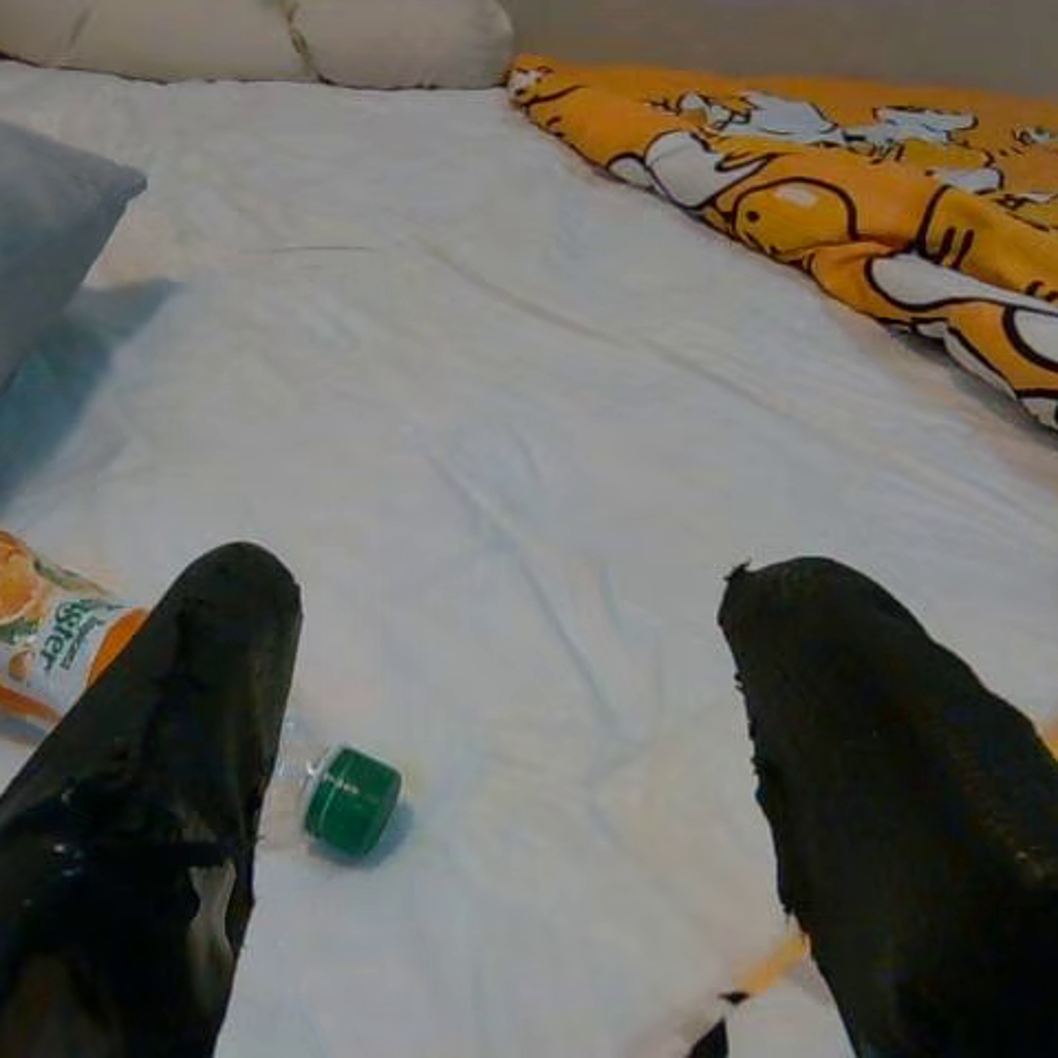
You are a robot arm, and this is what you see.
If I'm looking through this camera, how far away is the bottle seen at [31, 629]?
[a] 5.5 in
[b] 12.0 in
b

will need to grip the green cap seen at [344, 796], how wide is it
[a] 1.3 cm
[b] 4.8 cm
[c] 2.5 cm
c

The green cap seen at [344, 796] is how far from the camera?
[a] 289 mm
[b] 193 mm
a

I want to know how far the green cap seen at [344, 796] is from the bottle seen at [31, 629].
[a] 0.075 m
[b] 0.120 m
b

